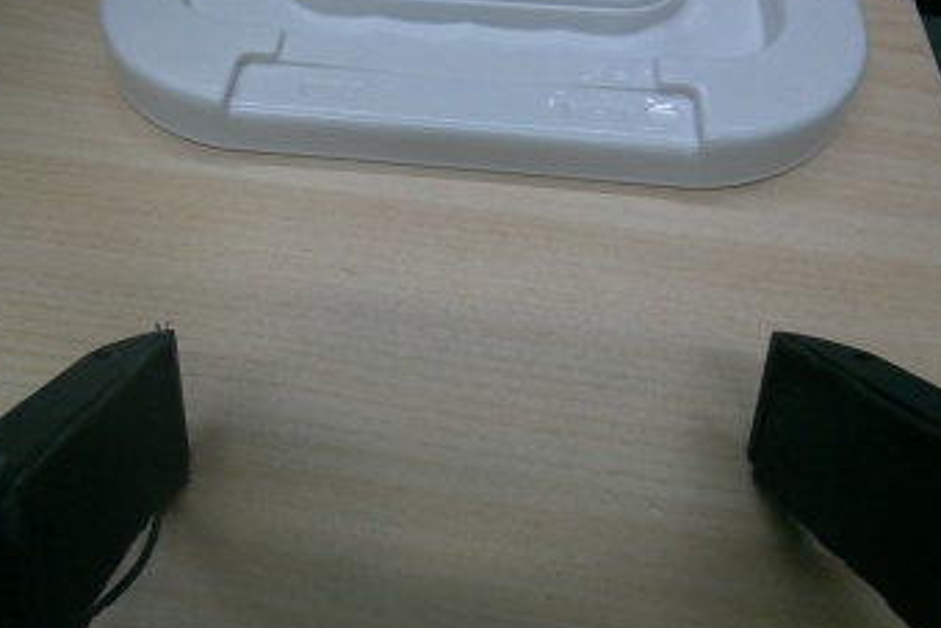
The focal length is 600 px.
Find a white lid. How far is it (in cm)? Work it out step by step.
Pixel: (673, 84)
Edge pixels: (123, 84), (856, 84)
Size in the image = 856 - 123 = 733 px
Real size ≈ 15.2 cm
Depth = focal length · real size / size in the image = 600 · 15.2 / 733 = 12.4 cm
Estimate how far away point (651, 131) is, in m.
0.118
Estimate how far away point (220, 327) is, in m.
0.110
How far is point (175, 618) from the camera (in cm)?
8.8
